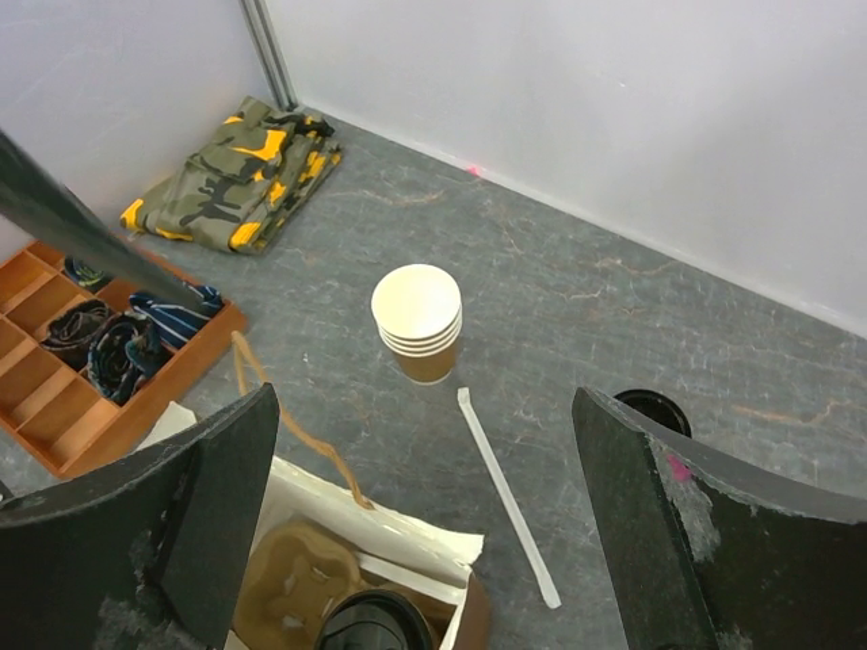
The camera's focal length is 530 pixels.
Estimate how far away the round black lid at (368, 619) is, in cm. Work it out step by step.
Actual size ~ 7.0 cm
Edge pixels: (325, 619), (424, 619)
Apparent size = 424 - 325 = 99 px
Depth = focal length * actual size / apparent size = 530 * 7.0 / 99 = 37.5 cm
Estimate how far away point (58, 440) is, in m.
0.617
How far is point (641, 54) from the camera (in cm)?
55.1
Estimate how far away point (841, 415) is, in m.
0.558
